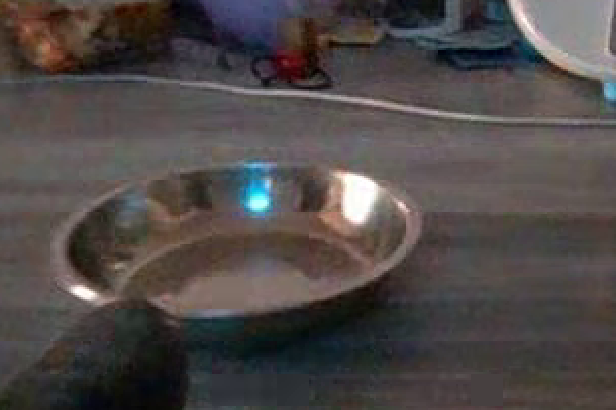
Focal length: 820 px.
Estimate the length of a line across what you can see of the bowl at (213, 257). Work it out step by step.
True size ≈ 13.0 cm
Endpoints: (58, 278), (418, 230)
Apparent size = √((418 - 58)² + (278 - 230)²) = 363 px
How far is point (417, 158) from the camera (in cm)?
45.0
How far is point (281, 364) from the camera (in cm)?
27.8
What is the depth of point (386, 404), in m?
0.259
